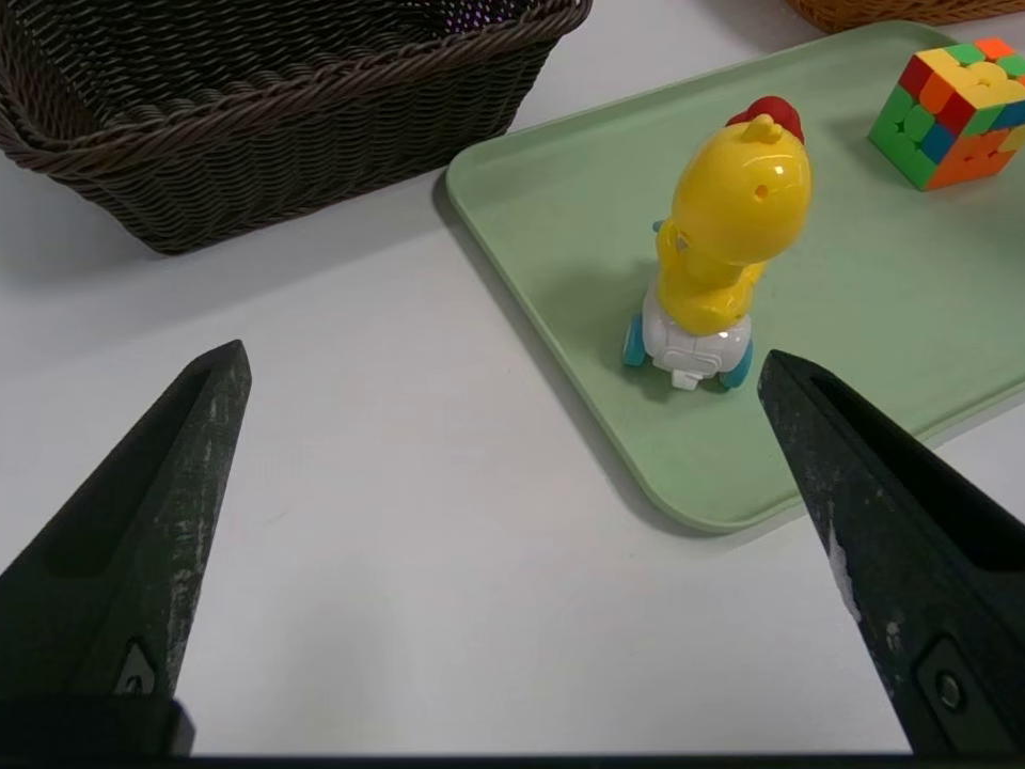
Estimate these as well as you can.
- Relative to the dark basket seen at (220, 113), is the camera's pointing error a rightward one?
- Yes
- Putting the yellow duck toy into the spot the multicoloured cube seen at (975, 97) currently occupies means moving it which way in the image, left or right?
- Right
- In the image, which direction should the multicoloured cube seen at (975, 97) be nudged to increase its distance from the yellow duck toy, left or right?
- Right
